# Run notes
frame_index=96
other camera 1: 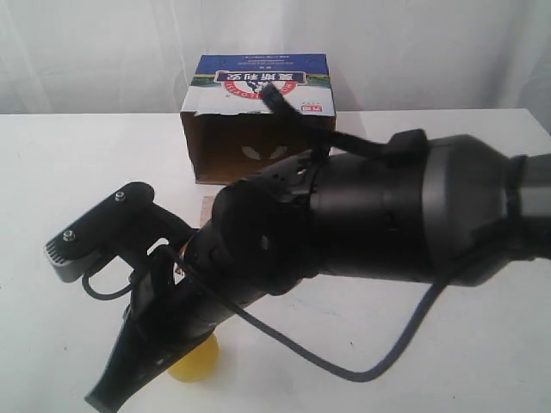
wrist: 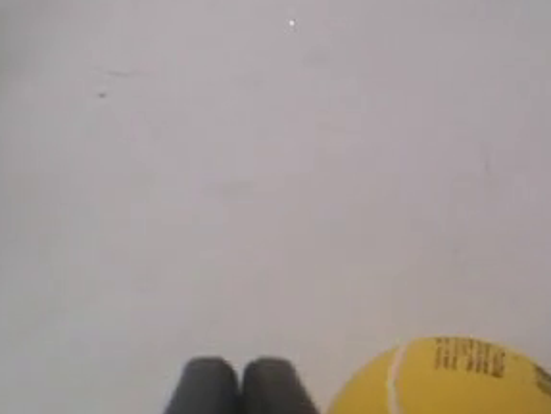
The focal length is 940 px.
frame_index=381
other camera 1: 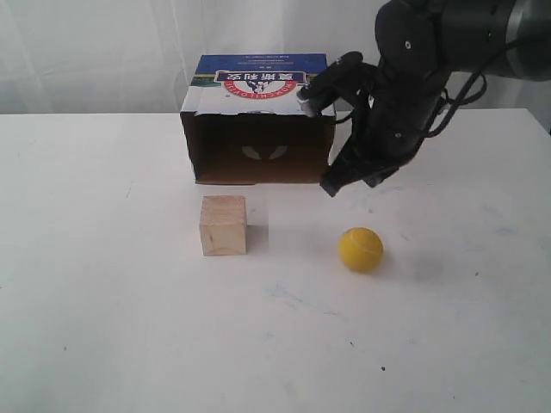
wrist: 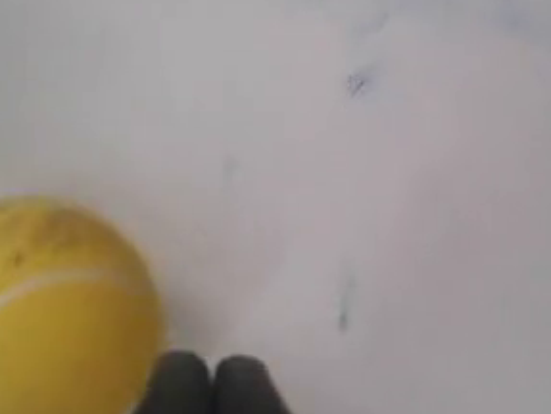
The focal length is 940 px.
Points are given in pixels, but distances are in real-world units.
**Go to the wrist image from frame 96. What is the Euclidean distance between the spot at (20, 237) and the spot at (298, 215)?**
75 millimetres.

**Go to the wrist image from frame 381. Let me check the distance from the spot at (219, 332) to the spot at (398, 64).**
93 millimetres.

